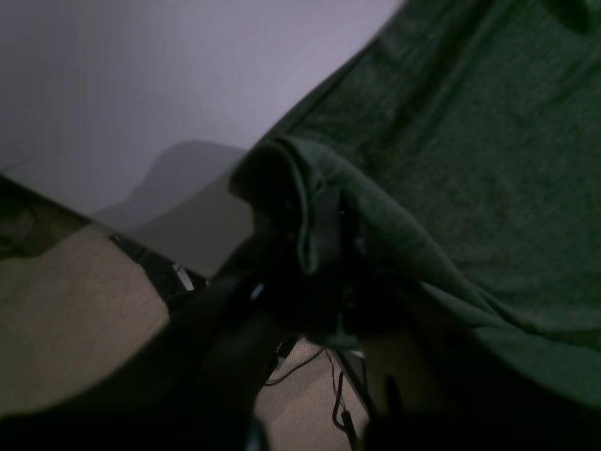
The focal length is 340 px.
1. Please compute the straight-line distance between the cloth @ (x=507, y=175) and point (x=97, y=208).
About 8.4 inches.
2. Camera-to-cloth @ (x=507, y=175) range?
About 7.6 inches.
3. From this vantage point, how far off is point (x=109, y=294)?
About 35.2 inches.
